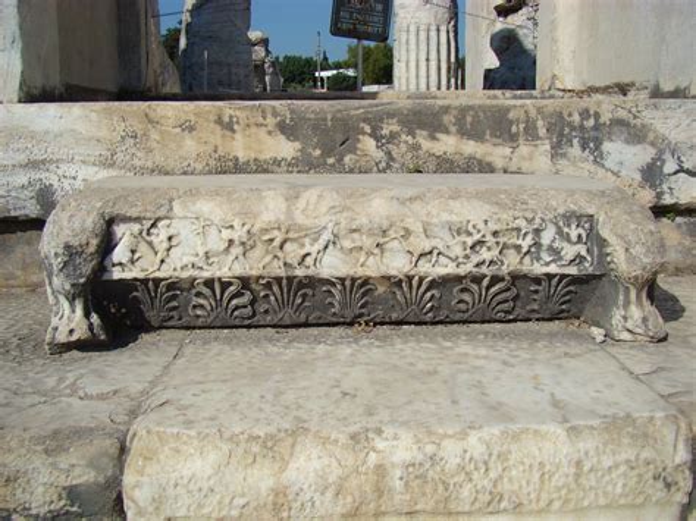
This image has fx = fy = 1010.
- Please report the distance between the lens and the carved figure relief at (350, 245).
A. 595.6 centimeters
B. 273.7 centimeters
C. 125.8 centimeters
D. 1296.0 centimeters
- B.
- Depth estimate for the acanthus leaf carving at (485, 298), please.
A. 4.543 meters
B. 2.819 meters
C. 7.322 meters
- B.
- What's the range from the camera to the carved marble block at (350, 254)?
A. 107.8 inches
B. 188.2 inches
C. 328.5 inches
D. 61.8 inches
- A.
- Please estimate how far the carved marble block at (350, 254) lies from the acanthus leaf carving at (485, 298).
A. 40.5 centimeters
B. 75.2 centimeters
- A.
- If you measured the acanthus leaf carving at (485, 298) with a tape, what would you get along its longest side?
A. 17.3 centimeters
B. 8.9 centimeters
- A.
